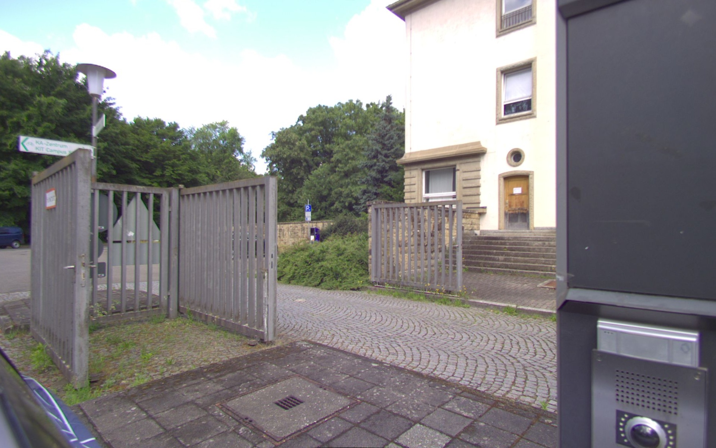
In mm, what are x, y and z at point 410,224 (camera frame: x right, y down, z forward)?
(1490, 53, 9595)

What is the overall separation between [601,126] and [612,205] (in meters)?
2.64

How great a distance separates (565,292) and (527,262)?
2.56 metres

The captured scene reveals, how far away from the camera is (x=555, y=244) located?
38.4 ft

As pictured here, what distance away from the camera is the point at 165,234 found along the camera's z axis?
6.32 m

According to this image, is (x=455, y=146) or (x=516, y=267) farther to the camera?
(x=455, y=146)

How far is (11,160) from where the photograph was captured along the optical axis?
118ft

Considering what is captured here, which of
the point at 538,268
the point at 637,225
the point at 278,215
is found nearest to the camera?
the point at 278,215

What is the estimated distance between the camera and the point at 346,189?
4030 cm

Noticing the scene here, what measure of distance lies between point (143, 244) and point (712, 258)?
12657 millimetres

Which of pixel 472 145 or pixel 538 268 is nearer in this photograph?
pixel 538 268

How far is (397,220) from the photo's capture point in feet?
36.6

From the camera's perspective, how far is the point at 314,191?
40.5 meters

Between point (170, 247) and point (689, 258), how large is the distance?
38.5 ft

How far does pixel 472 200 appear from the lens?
1576 centimetres

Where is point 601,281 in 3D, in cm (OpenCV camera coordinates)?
(646, 147, 966)

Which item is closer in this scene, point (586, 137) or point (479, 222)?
point (586, 137)

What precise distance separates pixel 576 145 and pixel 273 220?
12.6 m

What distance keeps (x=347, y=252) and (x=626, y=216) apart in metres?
9.23

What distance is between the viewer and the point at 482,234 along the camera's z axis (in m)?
15.4

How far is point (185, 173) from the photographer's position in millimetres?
49470

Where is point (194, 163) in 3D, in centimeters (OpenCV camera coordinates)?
(-2352, -858, 5548)

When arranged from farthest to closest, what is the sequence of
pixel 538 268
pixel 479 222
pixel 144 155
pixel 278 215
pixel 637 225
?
1. pixel 144 155
2. pixel 479 222
3. pixel 637 225
4. pixel 538 268
5. pixel 278 215
